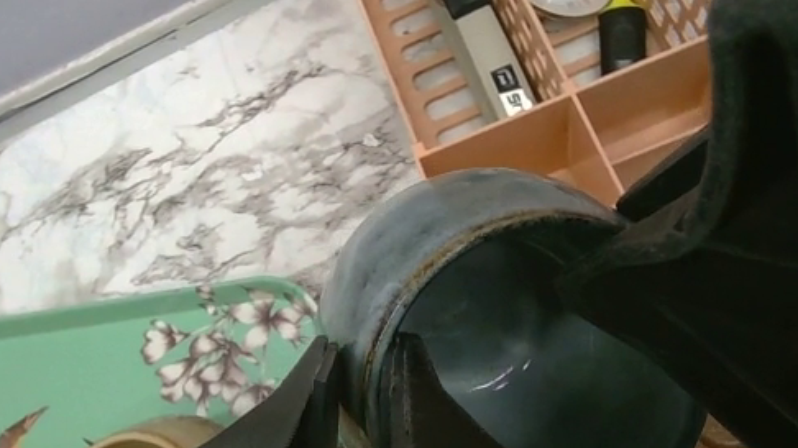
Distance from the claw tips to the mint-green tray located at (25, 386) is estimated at 390 millimeters.
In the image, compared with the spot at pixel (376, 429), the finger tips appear higher.
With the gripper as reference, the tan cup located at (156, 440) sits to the left.
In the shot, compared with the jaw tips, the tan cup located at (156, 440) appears lower.
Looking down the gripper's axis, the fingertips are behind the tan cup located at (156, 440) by 55 millimeters.
